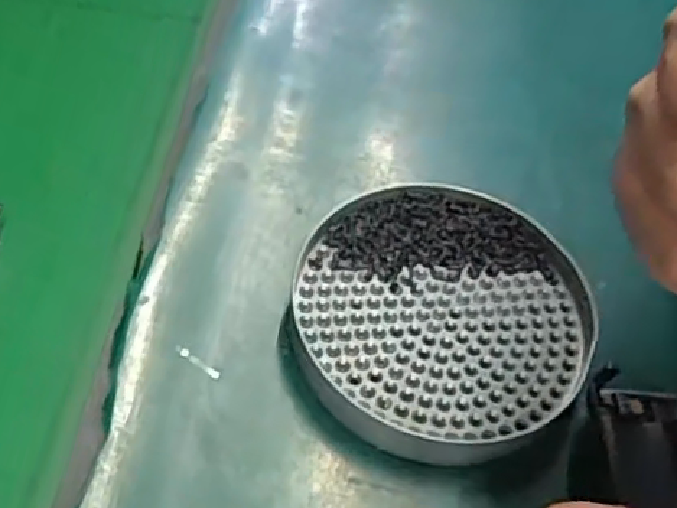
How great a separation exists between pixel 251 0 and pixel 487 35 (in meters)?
0.13

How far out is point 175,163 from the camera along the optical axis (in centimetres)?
36.6

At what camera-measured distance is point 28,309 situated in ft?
1.08

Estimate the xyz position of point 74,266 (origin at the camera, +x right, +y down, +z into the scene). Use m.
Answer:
(-0.108, 0.005, 0.344)

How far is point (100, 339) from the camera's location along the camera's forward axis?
1.057ft

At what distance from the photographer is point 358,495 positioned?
29.5 cm

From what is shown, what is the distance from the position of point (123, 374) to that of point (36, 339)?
4.3 centimetres

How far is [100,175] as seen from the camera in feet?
1.23

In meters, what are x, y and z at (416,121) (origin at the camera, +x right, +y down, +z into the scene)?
(0.037, -0.064, 0.409)

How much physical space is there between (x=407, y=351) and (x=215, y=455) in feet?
0.26

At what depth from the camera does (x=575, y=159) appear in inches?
16.06

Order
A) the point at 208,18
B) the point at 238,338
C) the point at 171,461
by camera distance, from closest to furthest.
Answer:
the point at 171,461, the point at 238,338, the point at 208,18

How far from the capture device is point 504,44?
45.7cm

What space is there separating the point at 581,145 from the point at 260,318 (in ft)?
0.61

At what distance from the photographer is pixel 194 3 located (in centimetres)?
44.0

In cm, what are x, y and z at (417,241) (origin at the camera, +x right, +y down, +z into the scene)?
(3.2, -0.5, 34.4)

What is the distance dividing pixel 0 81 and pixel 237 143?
0.402ft

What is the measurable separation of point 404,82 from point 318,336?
0.16 metres

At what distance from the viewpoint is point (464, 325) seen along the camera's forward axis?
330mm

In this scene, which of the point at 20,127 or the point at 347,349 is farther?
the point at 20,127

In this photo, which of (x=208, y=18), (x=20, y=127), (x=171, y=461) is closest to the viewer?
(x=171, y=461)

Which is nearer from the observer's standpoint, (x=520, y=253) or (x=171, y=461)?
(x=171, y=461)

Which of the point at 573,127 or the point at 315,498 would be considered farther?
the point at 573,127
